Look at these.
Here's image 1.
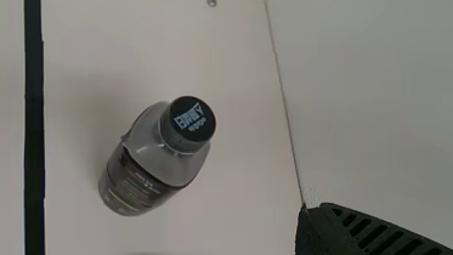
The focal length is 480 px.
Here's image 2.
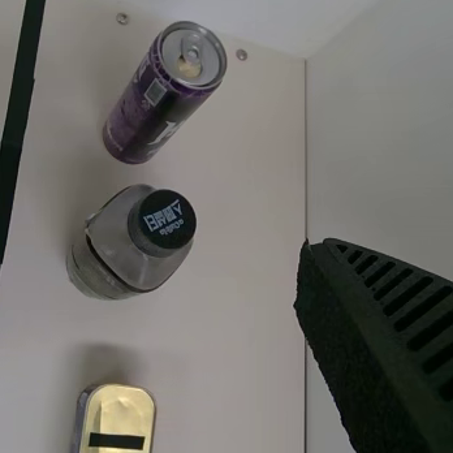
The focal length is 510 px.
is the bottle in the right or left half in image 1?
left
